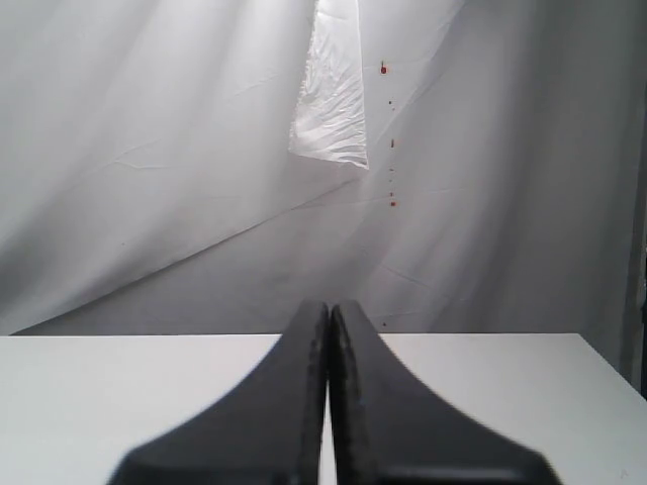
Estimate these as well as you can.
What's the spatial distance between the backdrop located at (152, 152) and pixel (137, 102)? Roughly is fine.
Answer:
4 in
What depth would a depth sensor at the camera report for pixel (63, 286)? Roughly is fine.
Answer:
38 in
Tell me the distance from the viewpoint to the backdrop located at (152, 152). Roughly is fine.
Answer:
37 in
